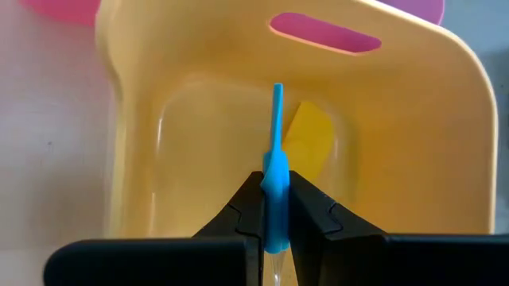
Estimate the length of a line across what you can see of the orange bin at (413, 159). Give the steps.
True size ≈ 13.4 cm
Opposite edges: (118, 118), (496, 118)
Size in pixels = 496 - 118 = 378 px
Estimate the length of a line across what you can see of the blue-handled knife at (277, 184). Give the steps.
True size ≈ 1.0 cm
Opposite edges: (261, 184), (289, 184)
Size in pixels = 289 - 261 = 28 px
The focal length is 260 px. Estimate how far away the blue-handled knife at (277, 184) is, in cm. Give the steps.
Depth = focal length × true size / size in pixels = 260 × 1.0 / 28 = 9.3 cm
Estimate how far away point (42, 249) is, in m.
0.111
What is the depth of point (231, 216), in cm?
6.8
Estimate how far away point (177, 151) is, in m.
0.130
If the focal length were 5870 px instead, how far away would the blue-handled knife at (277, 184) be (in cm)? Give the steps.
Depth = focal length × true size / size in pixels = 5870 × 1.0 / 28 = 209.6 cm
